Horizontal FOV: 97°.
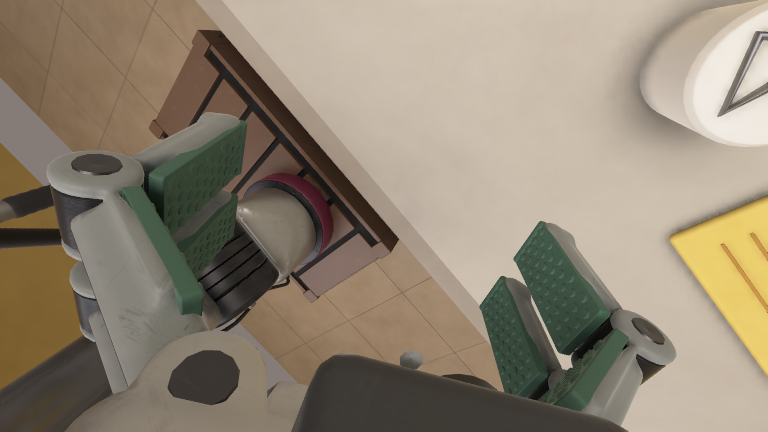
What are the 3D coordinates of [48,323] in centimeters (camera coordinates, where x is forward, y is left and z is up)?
(218.1, 216.1, -69.3)

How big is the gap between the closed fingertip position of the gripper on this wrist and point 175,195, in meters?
0.073

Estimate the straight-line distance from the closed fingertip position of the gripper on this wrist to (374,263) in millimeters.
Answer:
1647

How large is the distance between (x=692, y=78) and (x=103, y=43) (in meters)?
2.384

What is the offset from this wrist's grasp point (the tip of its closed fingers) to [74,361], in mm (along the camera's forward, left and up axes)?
(169, 278, -127)

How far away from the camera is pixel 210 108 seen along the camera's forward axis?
0.622m

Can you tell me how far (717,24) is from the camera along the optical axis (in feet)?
0.843

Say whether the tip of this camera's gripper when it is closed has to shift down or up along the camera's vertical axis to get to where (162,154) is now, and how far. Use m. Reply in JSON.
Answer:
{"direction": "up", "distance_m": 0.020}

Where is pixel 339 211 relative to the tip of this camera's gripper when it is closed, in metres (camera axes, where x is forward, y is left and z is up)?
(0.488, 0.081, 0.013)

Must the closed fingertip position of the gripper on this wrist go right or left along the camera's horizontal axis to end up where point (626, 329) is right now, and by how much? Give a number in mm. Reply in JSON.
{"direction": "right", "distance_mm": 64}

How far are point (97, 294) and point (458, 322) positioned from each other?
1.818 m

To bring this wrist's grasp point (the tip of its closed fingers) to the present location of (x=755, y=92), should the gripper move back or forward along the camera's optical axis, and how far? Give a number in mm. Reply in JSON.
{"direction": "forward", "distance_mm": 106}

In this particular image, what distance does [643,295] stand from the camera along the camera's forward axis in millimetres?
466

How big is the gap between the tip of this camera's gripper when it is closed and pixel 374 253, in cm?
50.6

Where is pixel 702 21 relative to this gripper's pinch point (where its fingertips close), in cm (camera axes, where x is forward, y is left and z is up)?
(15.0, -27.0, 16.9)

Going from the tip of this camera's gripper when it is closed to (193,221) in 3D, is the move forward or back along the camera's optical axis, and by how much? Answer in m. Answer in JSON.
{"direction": "back", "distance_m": 0.026}

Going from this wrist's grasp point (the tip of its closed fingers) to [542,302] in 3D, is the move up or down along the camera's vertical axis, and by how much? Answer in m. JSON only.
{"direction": "down", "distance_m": 0.025}

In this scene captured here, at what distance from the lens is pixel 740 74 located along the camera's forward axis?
0.240 meters

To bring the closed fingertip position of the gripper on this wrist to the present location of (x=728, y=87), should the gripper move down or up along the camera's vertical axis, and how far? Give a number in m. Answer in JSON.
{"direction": "up", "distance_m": 0.099}

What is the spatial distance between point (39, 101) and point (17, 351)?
1535 mm
